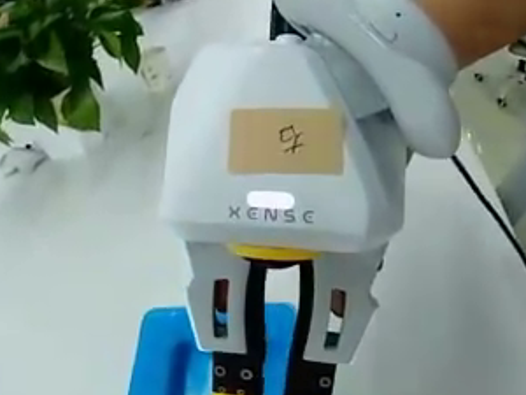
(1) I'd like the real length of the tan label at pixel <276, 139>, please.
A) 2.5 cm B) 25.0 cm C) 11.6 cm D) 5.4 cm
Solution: A
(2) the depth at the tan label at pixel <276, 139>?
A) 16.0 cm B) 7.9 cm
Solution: B
